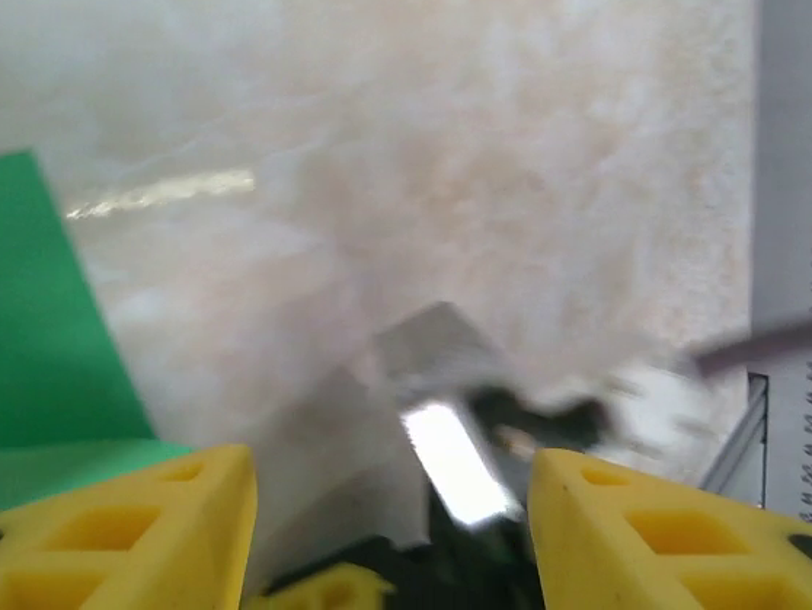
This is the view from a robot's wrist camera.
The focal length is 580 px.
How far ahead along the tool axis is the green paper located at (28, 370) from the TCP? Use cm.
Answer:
2.5 cm
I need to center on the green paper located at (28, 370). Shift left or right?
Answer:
left
